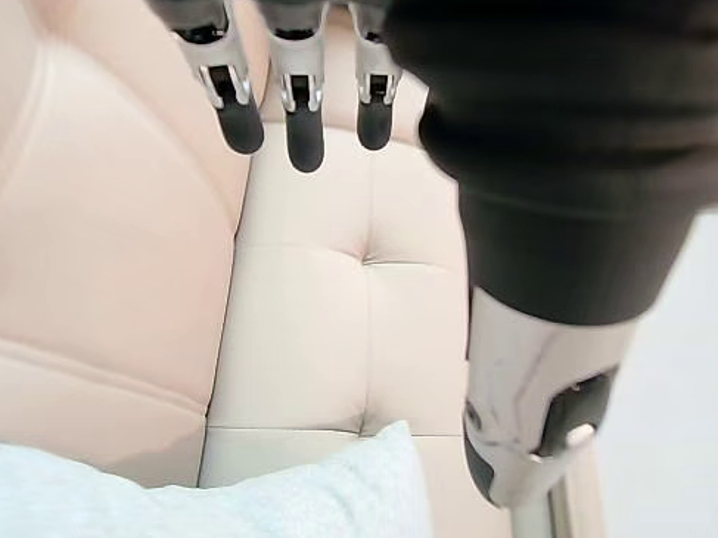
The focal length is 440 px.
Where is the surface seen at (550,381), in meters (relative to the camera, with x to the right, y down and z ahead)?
(0.030, 0.017, 0.070)

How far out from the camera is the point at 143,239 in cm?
39.2

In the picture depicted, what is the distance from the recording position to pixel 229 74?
0.476 feet

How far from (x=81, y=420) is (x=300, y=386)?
23.6 cm

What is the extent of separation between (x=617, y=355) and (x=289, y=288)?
0.51 metres

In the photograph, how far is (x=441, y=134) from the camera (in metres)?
0.06

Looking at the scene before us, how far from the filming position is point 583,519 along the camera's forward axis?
1.714ft

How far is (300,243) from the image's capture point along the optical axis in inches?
23.40

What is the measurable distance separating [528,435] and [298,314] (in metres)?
0.49

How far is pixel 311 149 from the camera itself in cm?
19.9

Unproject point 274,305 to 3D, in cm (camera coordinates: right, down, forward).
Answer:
(-10.3, 4.4, 54.8)

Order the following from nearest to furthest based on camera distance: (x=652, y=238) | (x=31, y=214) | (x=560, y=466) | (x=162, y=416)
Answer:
1. (x=652, y=238)
2. (x=560, y=466)
3. (x=31, y=214)
4. (x=162, y=416)

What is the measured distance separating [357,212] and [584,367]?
0.58m

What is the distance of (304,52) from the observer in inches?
6.10

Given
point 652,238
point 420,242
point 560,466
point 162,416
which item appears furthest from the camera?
point 420,242

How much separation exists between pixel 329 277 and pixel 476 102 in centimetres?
53.9

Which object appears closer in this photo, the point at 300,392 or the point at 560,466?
the point at 560,466

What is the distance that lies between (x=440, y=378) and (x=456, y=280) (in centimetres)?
15.4

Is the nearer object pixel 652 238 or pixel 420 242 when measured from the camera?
pixel 652 238

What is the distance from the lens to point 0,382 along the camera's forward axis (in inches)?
10.56

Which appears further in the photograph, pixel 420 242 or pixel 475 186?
pixel 420 242

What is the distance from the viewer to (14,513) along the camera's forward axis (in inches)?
6.04

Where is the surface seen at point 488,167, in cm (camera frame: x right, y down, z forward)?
(1.6, -1.3, 5.5)
